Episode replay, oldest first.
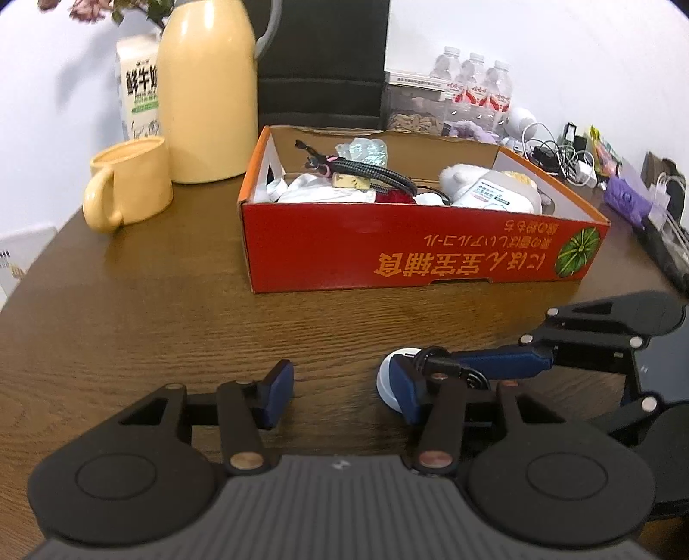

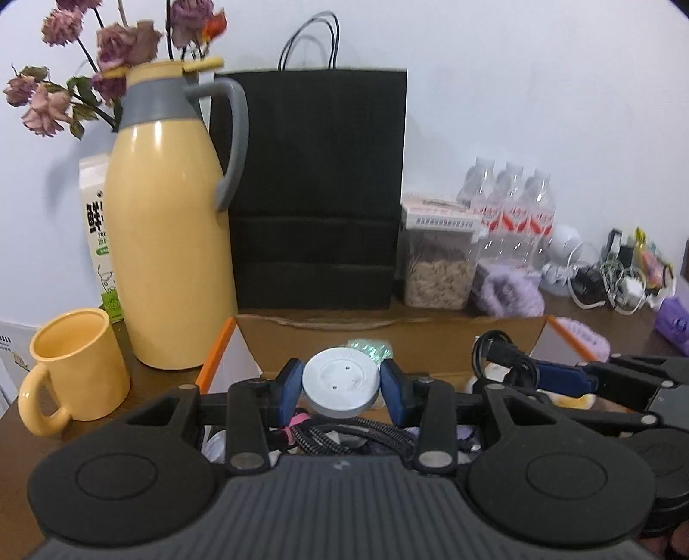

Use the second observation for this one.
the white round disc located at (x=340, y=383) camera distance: 134 millimetres.
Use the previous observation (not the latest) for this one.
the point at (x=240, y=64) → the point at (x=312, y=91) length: 176 millimetres.
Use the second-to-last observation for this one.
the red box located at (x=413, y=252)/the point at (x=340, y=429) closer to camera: The point at (x=340, y=429).
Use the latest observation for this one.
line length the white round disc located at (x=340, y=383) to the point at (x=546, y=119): 628 millimetres.
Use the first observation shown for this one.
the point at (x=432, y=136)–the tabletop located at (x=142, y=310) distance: 391 millimetres.
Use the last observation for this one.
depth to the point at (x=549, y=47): 396 millimetres.
